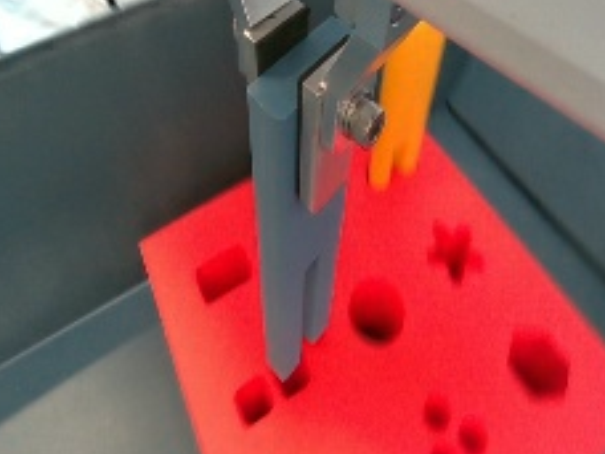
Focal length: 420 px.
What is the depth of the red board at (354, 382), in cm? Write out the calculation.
Actual span: about 23.5 cm
Edges: (197, 431), (575, 315)
Span in the image = sqrt((575 - 197)^2 + (431 - 315)^2) = 395 px
Depth = focal length * actual span / span in the image = 420 * 23.5 / 395 = 25.0 cm
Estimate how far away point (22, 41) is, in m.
0.322
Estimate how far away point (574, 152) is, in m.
0.336
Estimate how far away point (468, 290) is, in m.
0.266
